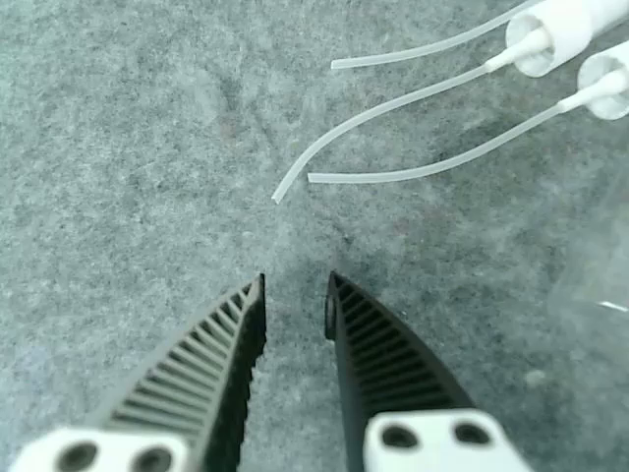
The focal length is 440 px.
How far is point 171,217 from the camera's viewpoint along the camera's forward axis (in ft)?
0.509

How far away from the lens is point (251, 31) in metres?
0.166

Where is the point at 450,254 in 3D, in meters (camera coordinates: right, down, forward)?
(0.045, 0.005, 0.145)

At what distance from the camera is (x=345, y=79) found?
0.523ft

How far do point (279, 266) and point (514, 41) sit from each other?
0.110 meters

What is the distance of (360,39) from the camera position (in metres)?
0.162

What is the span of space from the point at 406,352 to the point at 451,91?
3.93 inches

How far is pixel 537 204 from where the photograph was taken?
14.6 cm

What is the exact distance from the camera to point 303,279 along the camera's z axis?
5.80 inches

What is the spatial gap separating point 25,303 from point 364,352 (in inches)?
4.88

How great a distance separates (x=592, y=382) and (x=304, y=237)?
99 millimetres

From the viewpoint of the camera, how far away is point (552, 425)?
134 mm

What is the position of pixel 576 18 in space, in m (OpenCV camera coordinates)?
(0.084, -0.071, 0.141)

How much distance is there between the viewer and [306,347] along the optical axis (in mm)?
143

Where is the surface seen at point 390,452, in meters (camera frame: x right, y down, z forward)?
(0.012, 0.034, 0.072)

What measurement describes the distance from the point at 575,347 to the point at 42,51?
0.711 feet

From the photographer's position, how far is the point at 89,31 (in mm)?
172

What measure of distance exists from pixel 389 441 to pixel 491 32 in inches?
5.72
